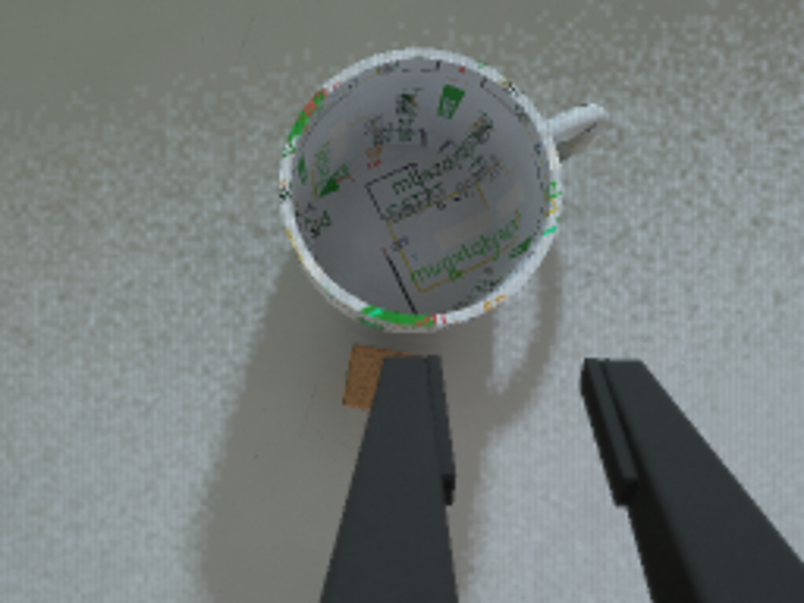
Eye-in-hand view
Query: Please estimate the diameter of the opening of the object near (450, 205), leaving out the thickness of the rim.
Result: 9.0 centimetres.
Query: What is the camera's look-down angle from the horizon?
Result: 83°.
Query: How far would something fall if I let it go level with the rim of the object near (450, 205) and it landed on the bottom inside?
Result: 9.0 centimetres.
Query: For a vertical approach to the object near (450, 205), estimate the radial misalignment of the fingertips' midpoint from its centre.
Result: 7.0 centimetres.
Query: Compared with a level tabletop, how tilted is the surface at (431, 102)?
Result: 87°.
